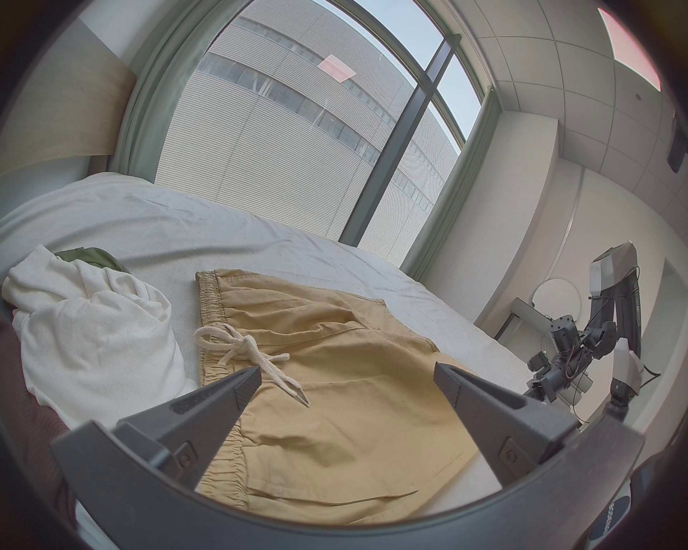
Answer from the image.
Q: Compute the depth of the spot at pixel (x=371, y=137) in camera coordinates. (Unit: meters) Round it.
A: approx. 1.20 m
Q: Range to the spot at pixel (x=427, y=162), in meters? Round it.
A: approx. 1.55 m
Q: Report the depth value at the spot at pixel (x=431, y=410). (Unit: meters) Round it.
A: approx. 0.24 m
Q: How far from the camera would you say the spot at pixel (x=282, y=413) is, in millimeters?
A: approx. 148 mm
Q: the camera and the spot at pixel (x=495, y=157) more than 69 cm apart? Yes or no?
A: yes
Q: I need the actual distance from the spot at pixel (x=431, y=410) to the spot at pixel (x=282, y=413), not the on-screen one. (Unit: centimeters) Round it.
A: approx. 23 cm
